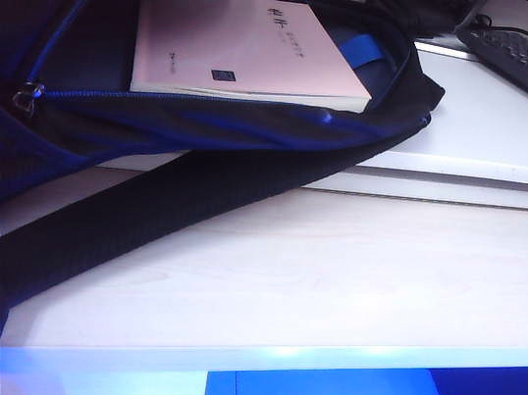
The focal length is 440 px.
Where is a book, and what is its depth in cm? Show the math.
Pixel: (240, 50)
Opposite edges: (136, 39), (343, 57)
Size in the image = √((343 - 136)² + (57 - 39)²) = 208 px
True size ≈ 15.7 cm
Distance = focal length · true size / size in the image = 440 · 15.7 / 208 = 33.2 cm
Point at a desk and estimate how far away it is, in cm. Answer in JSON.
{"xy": [324, 284], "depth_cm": 31.5}
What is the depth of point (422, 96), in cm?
36.3
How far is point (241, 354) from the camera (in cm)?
26.3
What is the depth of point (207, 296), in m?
0.282
